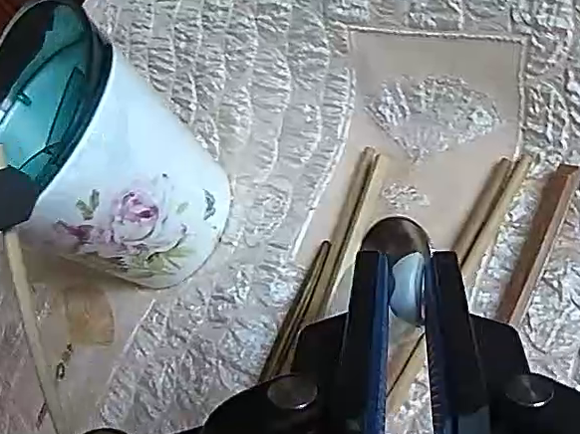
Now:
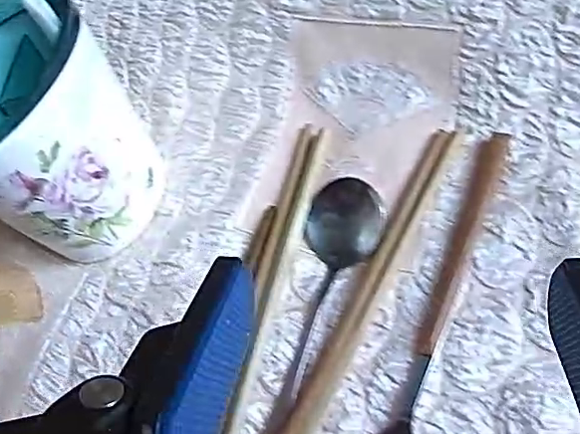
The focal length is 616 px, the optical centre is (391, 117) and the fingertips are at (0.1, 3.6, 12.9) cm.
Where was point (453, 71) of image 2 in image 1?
[519, 89]
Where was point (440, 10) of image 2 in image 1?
[503, 18]
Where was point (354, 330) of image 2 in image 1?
[395, 388]
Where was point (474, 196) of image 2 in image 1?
[535, 240]
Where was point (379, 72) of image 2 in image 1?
[440, 89]
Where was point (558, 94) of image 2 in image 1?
out of view
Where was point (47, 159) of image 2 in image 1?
[87, 208]
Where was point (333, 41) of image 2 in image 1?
[391, 54]
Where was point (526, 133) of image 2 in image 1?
out of view
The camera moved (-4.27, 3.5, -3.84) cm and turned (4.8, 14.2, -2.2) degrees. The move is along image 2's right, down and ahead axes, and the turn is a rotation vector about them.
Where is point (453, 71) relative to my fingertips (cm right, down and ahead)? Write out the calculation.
Match in image 1: (519, 89)
Lens distortion: small
Corrected for the turn = (519, 89) rotated by (-4.8, -14.2, 2.2) degrees = (364, 143)
Parallax in x = 364 - 453 = -89 px
Pixels from centre = 364 - 391 = -27 px
Depth = (focal length * move right - pixels from centre * move ahead) / parallax = (616 * (-4.27) - (-27) * (-3.84)) / (-89) = (-2630.32 - 103.68) / (-89) = -2734 / (-89) = 30.7 cm
Right of the camera = (x - centre x) * depth / focal length = (453 - 391) * 30.7 / 616 = 3.1 cm
Down from the camera = (y - centre y) * depth / focal length = (71 - 117) * 30.7 / 616 = -2.3 cm
Offset = (right, down, depth) - fingertips = (3.1, -2.3, 30.7) - (0.1, 3.6, 12.9) = (3.0, -5.9, 17.8) cm
Between the fingers? no
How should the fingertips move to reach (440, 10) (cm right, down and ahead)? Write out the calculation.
Match in image 1: (503, 18)
Lens distortion: small
Corrected for the turn = (503, 18) rotated by (-4.8, -14.2, 2.2) degrees = (351, 73)
Parallax in x = 351 - 440 = -89 px
Pixels from centre = 351 - 391 = -40 px
Depth = (focal length * move right - pixels from centre * move ahead) / parallax = (616 * (-4.27) - (-40) * (-3.84)) / (-89) = (-2630.32 - 153.6) / (-89) = -2783.92 / (-89) = 31.3 cm
Right of the camera = (x - centre x) * depth / focal length = (440 - 391) * 31.3 / 616 = 2.5 cm
Down from the camera = (y - centre y) * depth / focal length = (10 - 117) * 31.3 / 616 = -5.4 cm
Offset = (right, down, depth) - fingertips = (2.5, -5.4, 31.3) - (0.1, 3.6, 12.9) = (2.4, -9.0, 18.4) cm
Between the fingers? no
